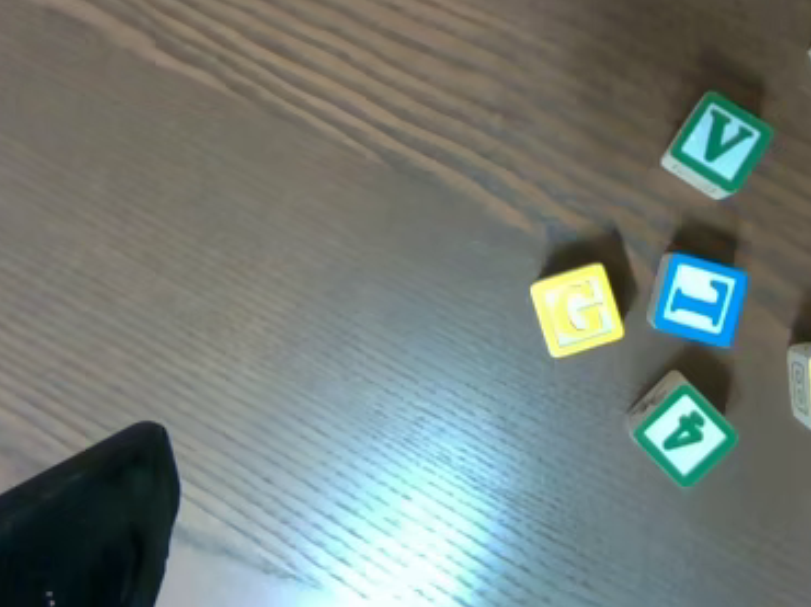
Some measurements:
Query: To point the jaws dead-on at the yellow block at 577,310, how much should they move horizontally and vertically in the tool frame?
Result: The gripper should go 2.6 cm right and 8.2 cm down.
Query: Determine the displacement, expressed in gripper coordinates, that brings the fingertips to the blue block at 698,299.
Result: The hand-frame displacement from the fingertips to the blue block at 698,299 is 7.2 cm right, 7.6 cm down and 15.9 cm forward.
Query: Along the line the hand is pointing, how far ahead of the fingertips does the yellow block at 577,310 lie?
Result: It's 16.1 cm.
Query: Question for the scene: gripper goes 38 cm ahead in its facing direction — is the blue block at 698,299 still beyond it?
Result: no
